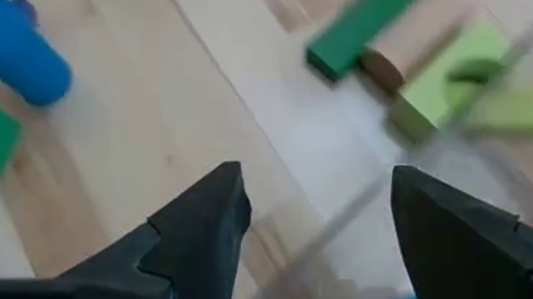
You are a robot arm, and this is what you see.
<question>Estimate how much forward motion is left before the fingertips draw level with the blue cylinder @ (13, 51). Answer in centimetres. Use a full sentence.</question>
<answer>Depth-wise, along the approach, the blue cylinder @ (13, 51) lies in front of the fingers by 10.8 centimetres.</answer>
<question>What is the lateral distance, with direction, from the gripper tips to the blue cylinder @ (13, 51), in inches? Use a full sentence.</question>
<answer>The off-center distance of the blue cylinder @ (13, 51) from the gripper centerline is 5.1 inches left.</answer>
